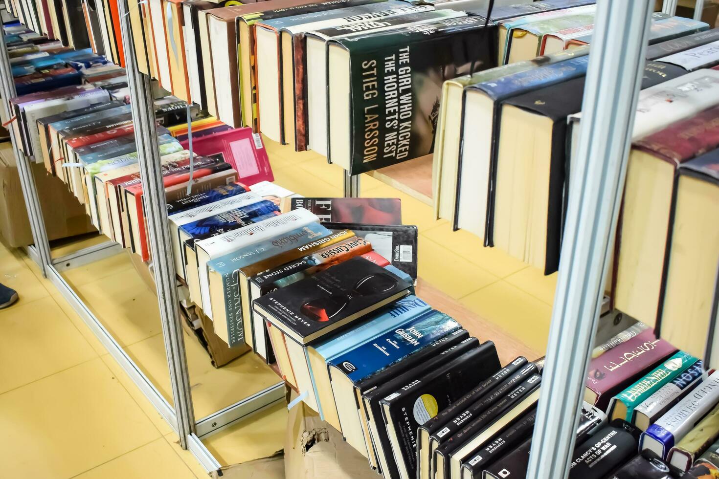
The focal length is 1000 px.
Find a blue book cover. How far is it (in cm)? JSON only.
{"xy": [394, 345], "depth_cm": 133.4}
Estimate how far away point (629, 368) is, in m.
1.323
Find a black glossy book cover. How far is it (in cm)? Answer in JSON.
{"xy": [330, 298], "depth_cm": 138.0}
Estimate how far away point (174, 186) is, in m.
1.733
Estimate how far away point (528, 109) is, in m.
0.989
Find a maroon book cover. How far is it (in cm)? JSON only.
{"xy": [353, 210], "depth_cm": 186.1}
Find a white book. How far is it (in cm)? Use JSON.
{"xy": [242, 242], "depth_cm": 153.9}
